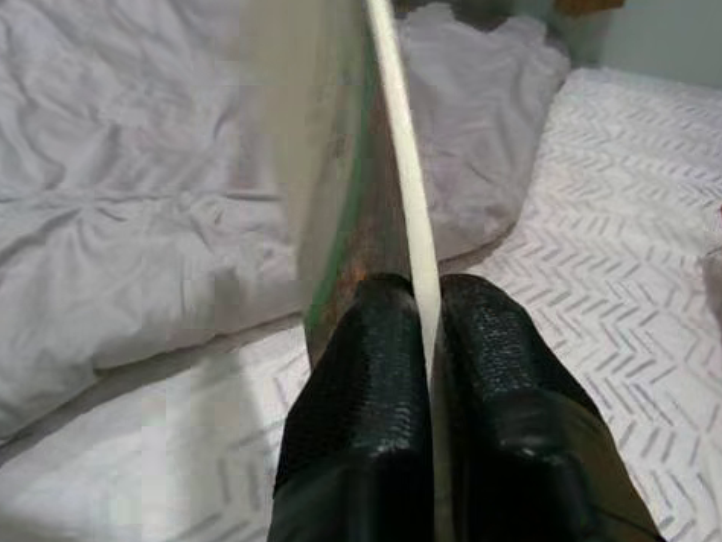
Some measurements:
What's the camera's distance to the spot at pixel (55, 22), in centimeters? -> 86.0 cm
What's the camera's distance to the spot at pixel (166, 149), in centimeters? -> 66.6 cm
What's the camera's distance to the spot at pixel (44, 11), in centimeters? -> 87.7 cm
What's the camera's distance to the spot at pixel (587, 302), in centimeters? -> 55.7 cm
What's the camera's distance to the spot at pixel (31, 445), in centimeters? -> 40.6 cm
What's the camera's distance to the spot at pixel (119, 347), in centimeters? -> 41.4 cm
